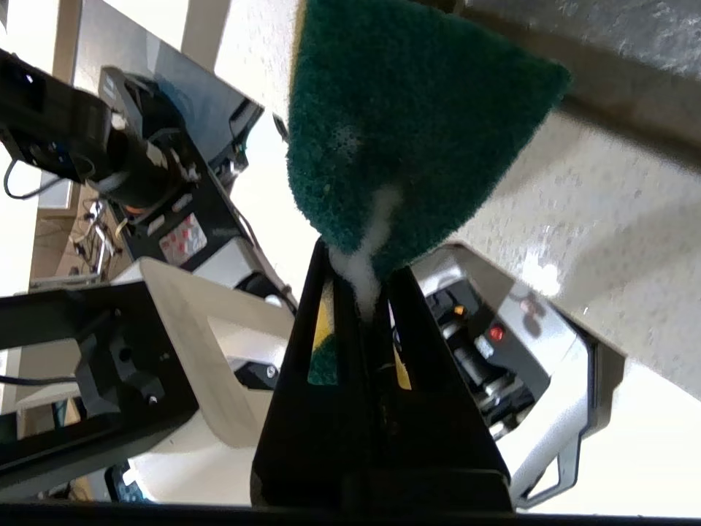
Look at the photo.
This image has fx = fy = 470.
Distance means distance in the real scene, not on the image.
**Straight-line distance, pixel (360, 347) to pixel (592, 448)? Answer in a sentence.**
The distance of pixel (360, 347) from pixel (592, 448) is about 48.3 in.

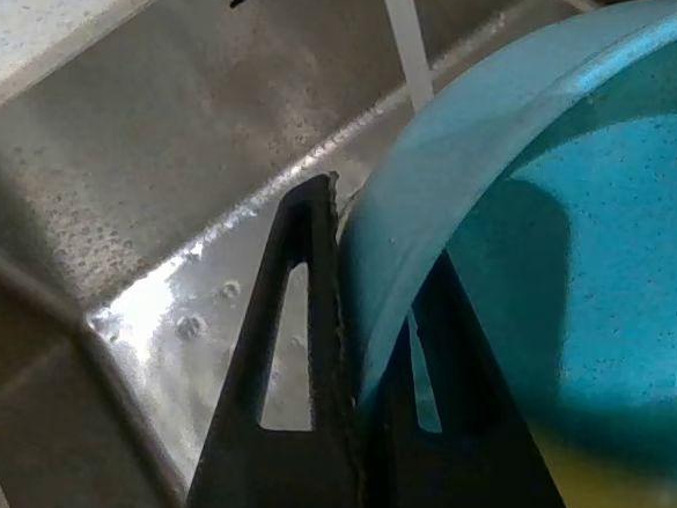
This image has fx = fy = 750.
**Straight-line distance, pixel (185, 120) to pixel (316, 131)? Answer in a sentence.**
The distance of pixel (185, 120) from pixel (316, 131) is about 4.6 in.

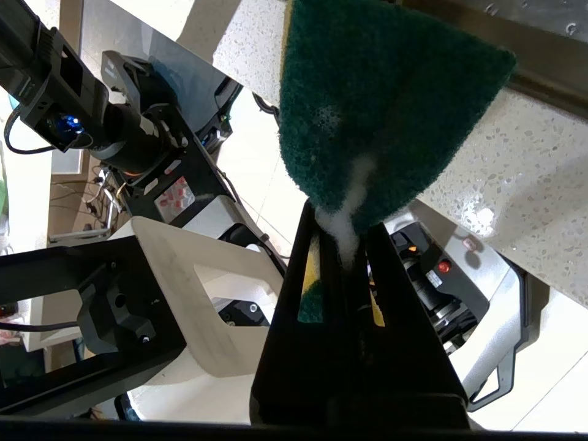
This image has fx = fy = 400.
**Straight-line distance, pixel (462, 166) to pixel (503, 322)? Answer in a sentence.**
The distance of pixel (462, 166) from pixel (503, 322) is about 30.4 in.

